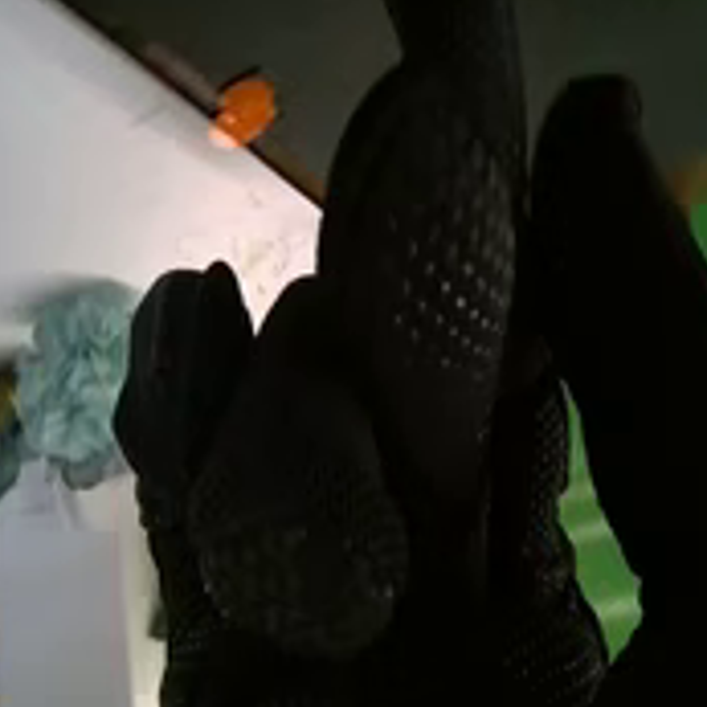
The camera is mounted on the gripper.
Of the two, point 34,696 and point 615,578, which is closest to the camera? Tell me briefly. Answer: Comparing how far point 34,696 and point 615,578 are from the camera, the nearer is point 615,578.
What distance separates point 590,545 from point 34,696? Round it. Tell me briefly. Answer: The distance of point 590,545 from point 34,696 is about 3.2 m.
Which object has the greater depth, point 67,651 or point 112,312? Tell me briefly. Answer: Of point 67,651 and point 112,312, the one with the larger depth is point 67,651.
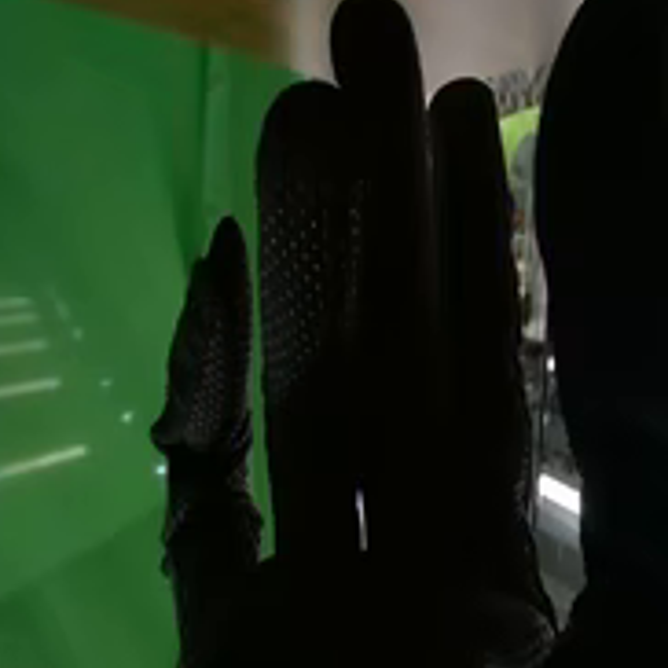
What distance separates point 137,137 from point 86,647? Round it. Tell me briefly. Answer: The distance of point 137,137 from point 86,647 is about 0.8 m.
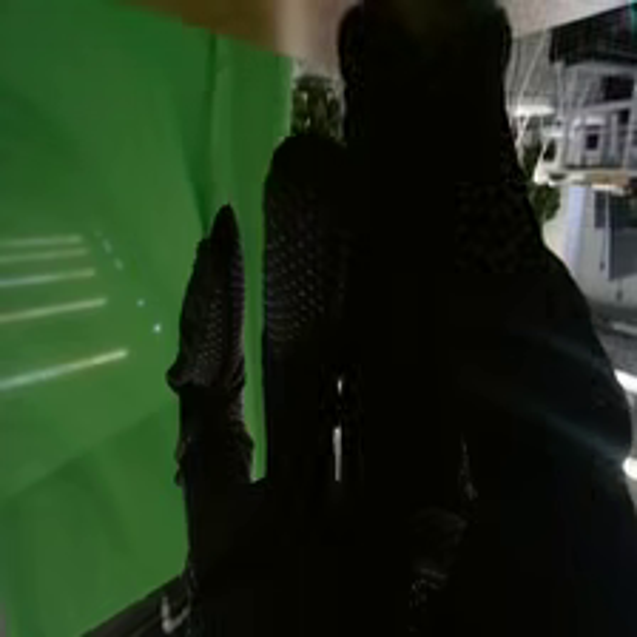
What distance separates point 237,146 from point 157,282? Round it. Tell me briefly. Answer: The distance of point 237,146 from point 157,282 is about 0.4 m.
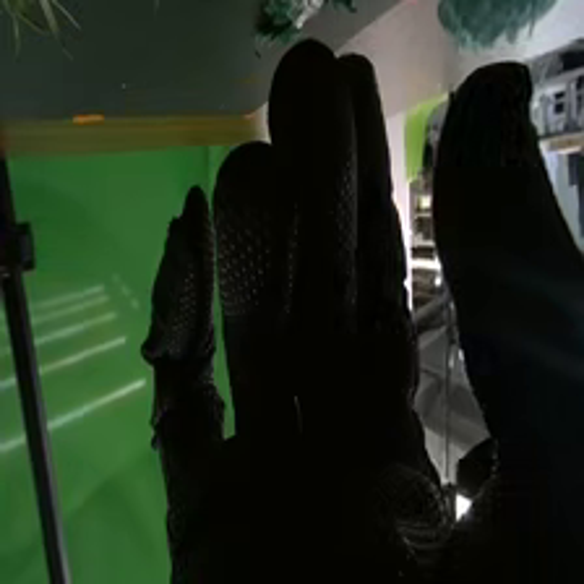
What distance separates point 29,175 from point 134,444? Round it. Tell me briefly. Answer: The distance of point 29,175 from point 134,444 is about 0.6 m.
